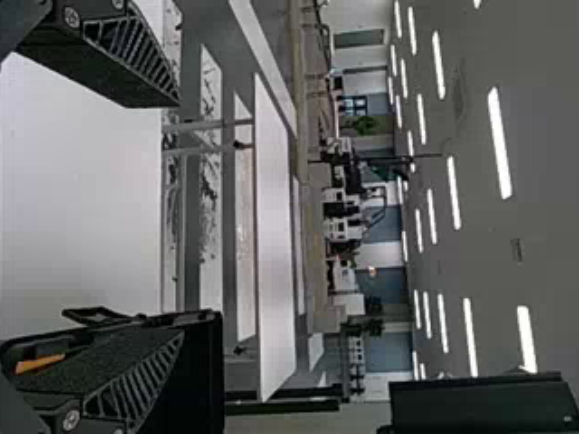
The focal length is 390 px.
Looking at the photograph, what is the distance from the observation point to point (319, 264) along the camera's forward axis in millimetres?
7064

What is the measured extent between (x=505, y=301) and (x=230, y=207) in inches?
131.68

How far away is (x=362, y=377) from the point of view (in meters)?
10.883

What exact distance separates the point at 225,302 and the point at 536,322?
2.945 meters

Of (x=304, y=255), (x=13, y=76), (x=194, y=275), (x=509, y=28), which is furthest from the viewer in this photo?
(x=304, y=255)

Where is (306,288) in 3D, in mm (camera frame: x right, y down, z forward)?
(314, 1248, 6868)

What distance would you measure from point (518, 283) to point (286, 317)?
336.2 cm

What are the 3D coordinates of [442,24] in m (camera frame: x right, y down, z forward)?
(2.500, -3.156, 6.175)

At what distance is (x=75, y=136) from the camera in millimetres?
542

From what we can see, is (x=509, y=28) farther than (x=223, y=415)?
Yes

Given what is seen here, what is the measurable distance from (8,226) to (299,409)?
2.148 metres

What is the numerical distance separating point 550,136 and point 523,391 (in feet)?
8.316

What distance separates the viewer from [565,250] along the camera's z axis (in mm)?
3011

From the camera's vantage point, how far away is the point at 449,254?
22.291ft

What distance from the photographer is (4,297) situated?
425mm

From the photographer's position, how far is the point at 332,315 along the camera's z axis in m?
6.787

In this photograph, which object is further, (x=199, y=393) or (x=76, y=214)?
(x=199, y=393)

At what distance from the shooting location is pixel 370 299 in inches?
409.51

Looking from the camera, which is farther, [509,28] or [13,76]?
[509,28]

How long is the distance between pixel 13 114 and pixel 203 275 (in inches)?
92.79

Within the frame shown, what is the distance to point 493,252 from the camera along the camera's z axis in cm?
469.1

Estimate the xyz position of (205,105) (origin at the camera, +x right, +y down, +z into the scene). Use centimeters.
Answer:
(-61.0, -81.9, 295.3)

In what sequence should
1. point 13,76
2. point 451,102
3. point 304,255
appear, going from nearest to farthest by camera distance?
point 13,76 → point 451,102 → point 304,255
